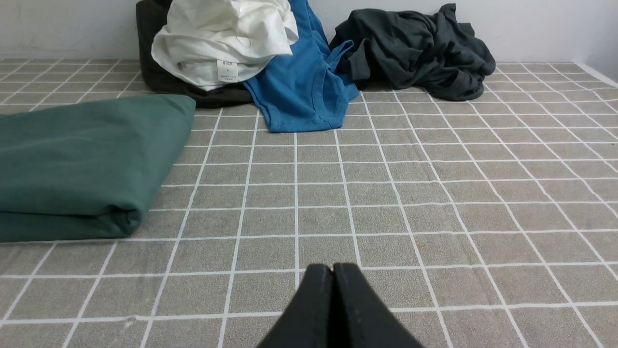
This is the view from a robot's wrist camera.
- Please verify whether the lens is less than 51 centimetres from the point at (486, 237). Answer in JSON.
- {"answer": true}
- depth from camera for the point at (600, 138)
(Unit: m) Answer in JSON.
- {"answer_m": 0.525}
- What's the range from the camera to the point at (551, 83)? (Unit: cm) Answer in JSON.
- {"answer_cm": 68.2}
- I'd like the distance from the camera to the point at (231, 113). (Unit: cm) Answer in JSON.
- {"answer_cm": 56.6}
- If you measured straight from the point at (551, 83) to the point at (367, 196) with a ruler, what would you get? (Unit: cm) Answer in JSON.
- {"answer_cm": 44.5}
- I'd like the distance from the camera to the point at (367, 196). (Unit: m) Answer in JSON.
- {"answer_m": 0.414}
